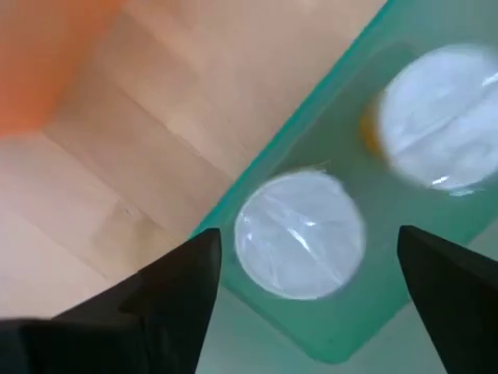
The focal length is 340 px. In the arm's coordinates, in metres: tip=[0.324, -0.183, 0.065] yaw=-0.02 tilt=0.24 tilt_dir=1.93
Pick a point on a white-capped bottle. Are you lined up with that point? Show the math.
White-capped bottle: at (300, 233)
Where the gripper would land: (314, 232)
Error right in the picture: about -0.005 m
Error up in the picture: about 0.000 m
Picture right, in the arm's axes = (cos(yaw), sin(yaw)) = (cos(-0.02), sin(-0.02)) = (1.000, -0.020)
Picture up, in the arm's axes = (-sin(yaw), cos(yaw)) = (0.020, 1.000)
Move = error right * picture right + error up * picture up = -0.005 * (1.000, -0.020) + 0.000 * (0.020, 1.000) = (-0.005, 0.000) m
Goal = tip + move = (0.324, -0.183) + (-0.005, 0.000) = (0.319, -0.183) m
Length of the move = sqrt((-0.005)^2 + 0.000^2) = 0.005 m
Lined up (within 0.02 m)? 0.005 < 0.02, so yes
